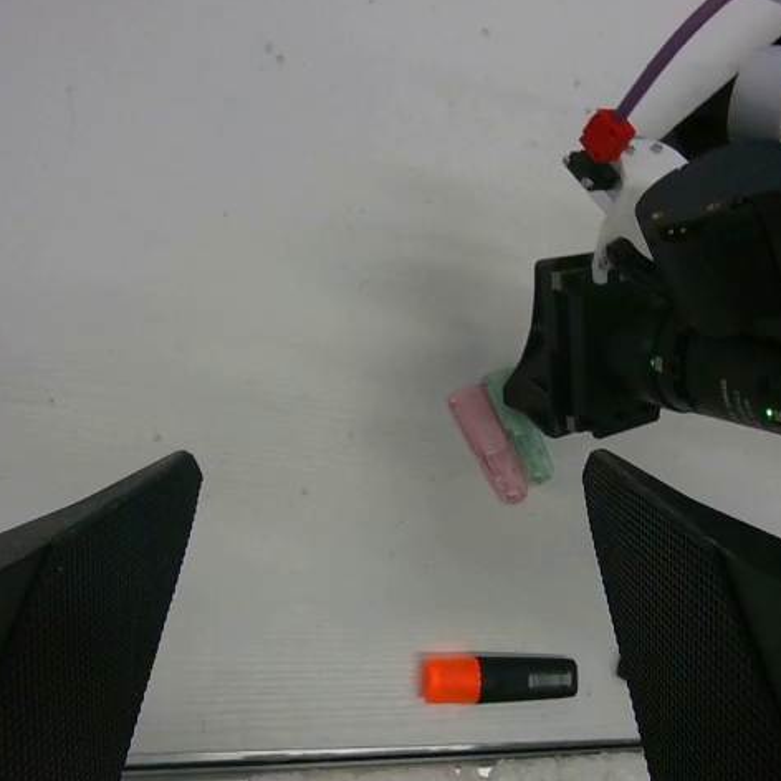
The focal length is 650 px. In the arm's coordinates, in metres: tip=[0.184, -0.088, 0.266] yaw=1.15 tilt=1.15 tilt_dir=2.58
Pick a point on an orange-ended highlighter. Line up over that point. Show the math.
Orange-ended highlighter: pixel (454, 679)
Going straight down, the gripper lands at: (271, 552)
Gap right in the image ≈ 0.111 m
Gap up in the image ≈ -0.073 m
Image right, in the arm's axes = (cos(yaw), sin(yaw)) = (cos(1.15), sin(1.15)) = (0.408, 0.913)
Image up, in the arm's axes = (-sin(yaw), cos(yaw)) = (-0.913, 0.408)
Move = gap right × image right + gap up × image up = 0.111 × (0.408, 0.913) + (-0.073) × (-0.913, 0.408) = (0.112, 0.072) m
Goal = tip + move = (0.184, -0.088) + (0.112, 0.072) = (0.296, -0.016) m
Length of the move = √(0.112² + 0.072²) = 0.133 m
Lined up before the move (within 0.02 m)? 0.133 ≥ 0.02, so no
